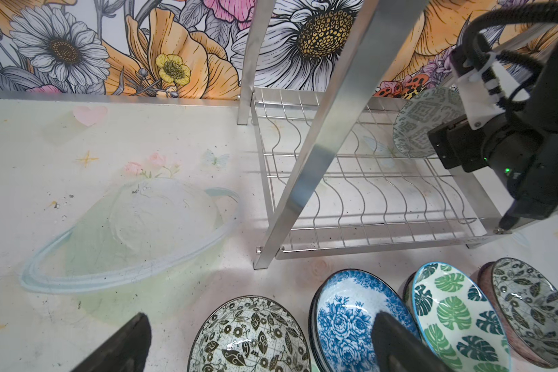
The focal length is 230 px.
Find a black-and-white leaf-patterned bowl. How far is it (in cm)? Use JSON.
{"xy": [249, 367], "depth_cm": 25.9}
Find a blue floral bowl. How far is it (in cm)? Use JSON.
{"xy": [354, 294], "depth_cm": 28.3}
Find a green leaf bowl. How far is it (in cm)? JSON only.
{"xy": [461, 328], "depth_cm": 29.2}
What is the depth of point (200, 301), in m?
0.288
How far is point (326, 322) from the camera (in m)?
0.268
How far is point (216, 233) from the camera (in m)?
0.335
